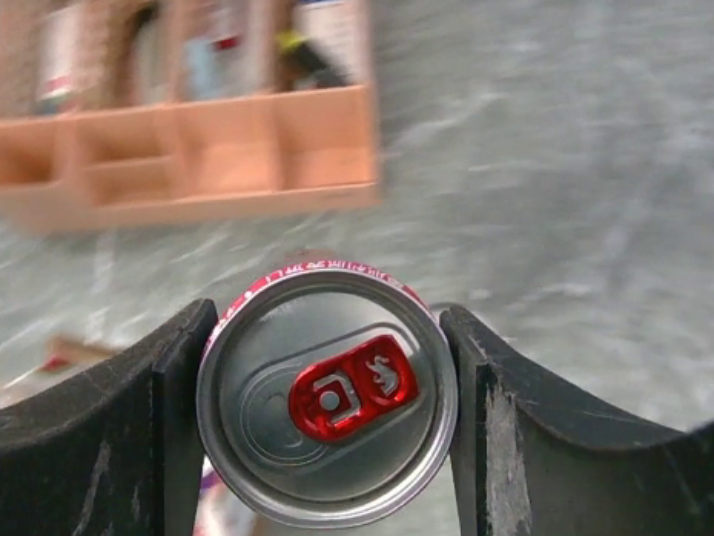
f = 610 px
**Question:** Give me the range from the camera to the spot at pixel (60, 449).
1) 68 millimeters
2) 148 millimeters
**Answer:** 1)

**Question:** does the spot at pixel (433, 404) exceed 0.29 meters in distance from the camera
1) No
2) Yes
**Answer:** 1)

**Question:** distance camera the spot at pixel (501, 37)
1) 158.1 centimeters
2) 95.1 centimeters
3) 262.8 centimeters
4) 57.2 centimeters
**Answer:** 4)

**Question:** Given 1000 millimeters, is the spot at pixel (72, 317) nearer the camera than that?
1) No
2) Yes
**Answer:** 2)

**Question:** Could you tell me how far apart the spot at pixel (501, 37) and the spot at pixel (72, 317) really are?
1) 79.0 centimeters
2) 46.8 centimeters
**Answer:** 2)

